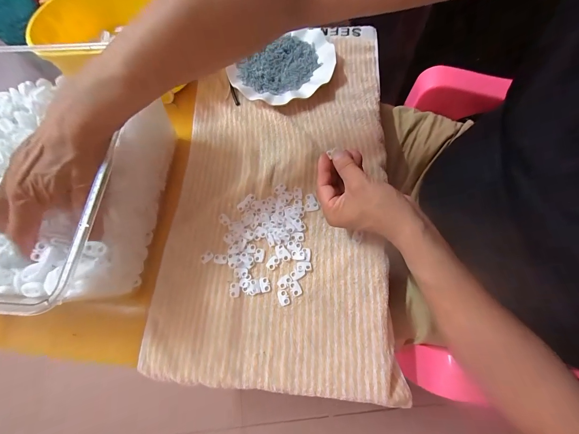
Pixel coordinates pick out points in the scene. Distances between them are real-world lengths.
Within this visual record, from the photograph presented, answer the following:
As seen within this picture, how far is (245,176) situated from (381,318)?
26.9 cm

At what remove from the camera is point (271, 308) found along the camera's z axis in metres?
0.325

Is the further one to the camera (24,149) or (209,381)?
(209,381)

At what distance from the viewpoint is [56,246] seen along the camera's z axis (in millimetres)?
256

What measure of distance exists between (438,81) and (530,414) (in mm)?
486

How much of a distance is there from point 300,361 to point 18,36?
146.8 centimetres

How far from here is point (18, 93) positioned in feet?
1.126

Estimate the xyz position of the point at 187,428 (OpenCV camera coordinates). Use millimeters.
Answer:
(-275, 571, 706)

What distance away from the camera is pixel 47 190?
0.237 meters

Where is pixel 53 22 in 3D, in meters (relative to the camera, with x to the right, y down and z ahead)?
(-0.382, -0.315, 0.424)

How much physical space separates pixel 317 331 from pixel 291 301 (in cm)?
4.6

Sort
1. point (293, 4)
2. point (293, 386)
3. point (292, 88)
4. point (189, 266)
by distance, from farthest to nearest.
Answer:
point (292, 88)
point (189, 266)
point (293, 386)
point (293, 4)

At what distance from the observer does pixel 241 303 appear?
32.8 cm

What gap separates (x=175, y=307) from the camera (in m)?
0.331

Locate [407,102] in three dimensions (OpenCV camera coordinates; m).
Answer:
(0.234, -0.228, 0.518)

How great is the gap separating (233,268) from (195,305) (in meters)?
0.067

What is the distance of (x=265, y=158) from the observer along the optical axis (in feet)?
1.300

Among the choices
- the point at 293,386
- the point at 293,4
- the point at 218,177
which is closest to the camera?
the point at 293,4

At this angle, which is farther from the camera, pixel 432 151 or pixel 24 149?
pixel 432 151

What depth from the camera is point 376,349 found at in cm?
30.1

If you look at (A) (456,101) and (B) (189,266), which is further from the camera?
(A) (456,101)

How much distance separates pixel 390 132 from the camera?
463mm

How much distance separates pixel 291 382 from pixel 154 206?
283 millimetres
